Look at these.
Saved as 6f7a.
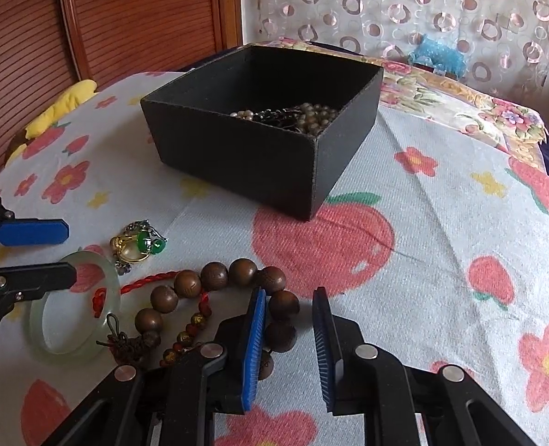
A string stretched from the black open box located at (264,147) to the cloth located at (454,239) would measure 12 cm.
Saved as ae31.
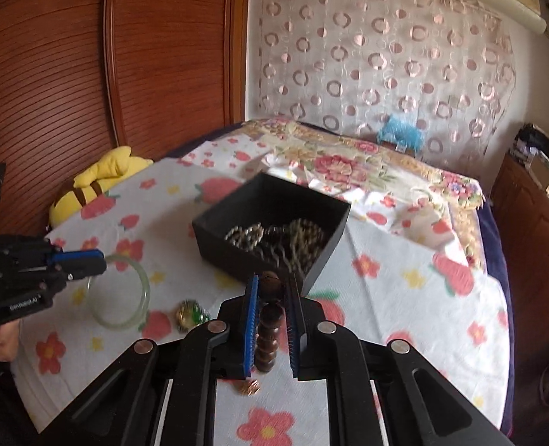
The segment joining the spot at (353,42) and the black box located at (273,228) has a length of 196 cm.
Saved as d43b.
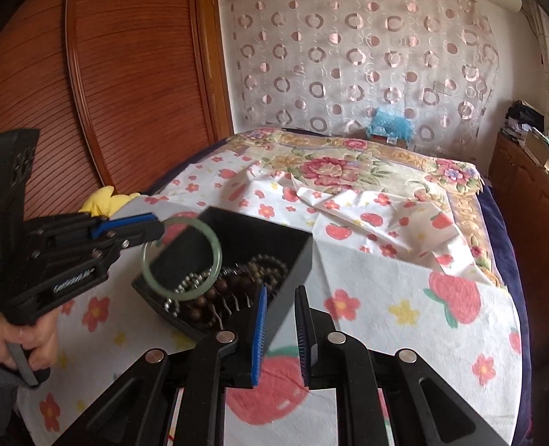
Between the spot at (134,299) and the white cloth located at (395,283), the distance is 30 cm.
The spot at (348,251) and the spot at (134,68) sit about 107 cm from each other.
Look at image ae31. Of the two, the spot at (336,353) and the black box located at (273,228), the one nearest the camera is the spot at (336,353).
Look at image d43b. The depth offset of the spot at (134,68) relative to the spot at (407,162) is -32 cm.
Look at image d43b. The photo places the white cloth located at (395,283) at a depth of 22 cm.
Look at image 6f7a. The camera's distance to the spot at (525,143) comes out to 72 cm.
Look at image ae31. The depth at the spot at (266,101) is 211 cm.
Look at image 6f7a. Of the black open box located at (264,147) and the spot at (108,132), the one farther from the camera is the spot at (108,132).
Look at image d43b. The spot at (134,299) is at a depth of 23 cm.
